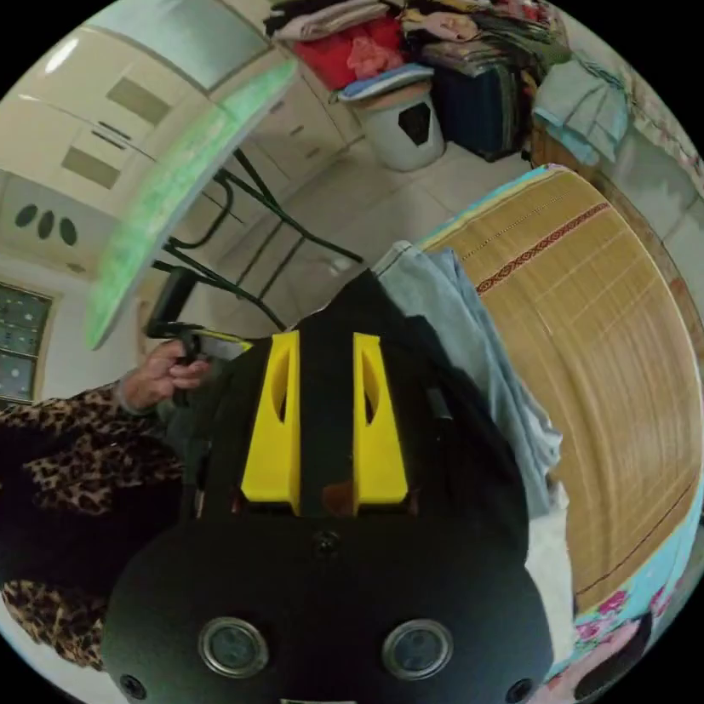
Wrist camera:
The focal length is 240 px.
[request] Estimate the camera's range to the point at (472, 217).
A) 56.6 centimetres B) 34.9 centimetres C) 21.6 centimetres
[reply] B) 34.9 centimetres
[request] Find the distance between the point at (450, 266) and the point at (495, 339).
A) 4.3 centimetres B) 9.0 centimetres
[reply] B) 9.0 centimetres
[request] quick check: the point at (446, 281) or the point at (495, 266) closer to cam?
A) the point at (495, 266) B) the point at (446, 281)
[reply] B) the point at (446, 281)
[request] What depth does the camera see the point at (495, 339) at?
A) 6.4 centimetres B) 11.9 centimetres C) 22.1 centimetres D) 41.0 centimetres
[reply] C) 22.1 centimetres
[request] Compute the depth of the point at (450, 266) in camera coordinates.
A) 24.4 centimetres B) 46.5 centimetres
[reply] A) 24.4 centimetres
